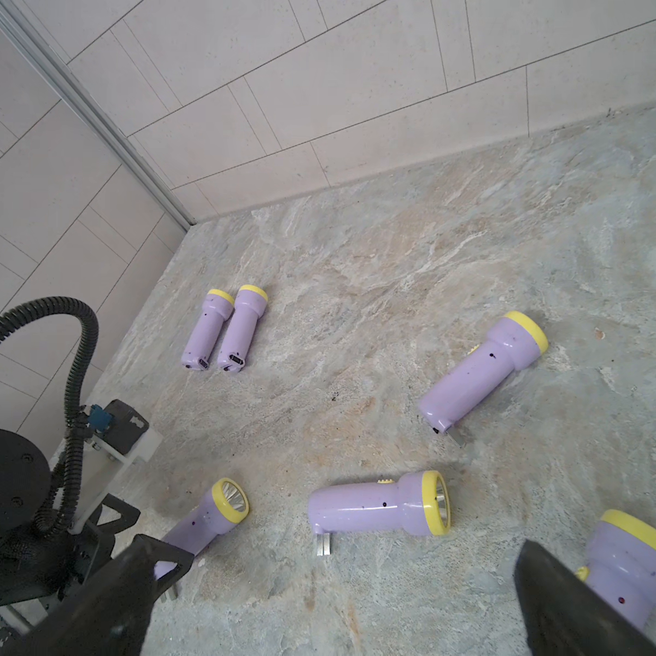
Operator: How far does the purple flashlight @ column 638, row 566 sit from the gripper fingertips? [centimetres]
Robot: 22.6 centimetres
